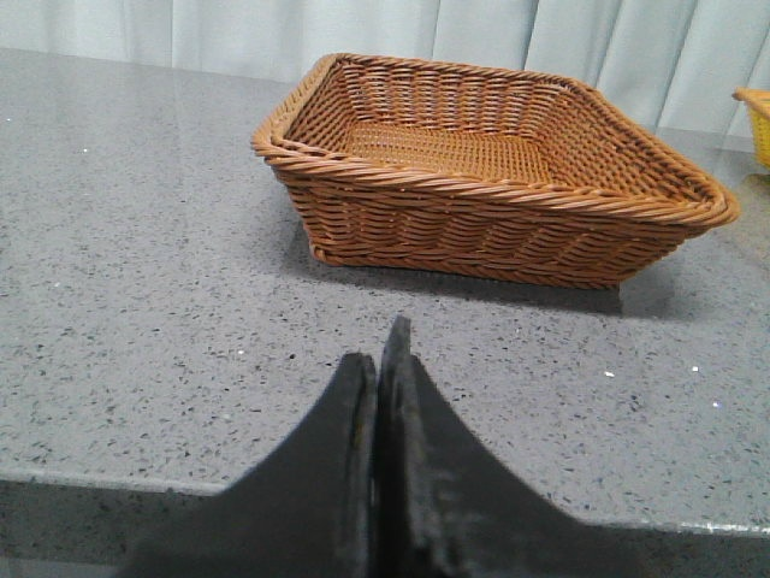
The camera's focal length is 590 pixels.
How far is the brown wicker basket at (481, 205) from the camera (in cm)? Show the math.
Actual span: about 23.3 cm
Edge pixels: (254, 150), (732, 195)
Apparent span = sqrt((732 - 254)^2 + (195 - 150)^2) = 480 px
Depth = focal length * actual span / apparent span = 590 * 23.3 / 480 = 28.6 cm
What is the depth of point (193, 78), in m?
0.699
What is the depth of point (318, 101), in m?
0.428
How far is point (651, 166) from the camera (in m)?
0.363
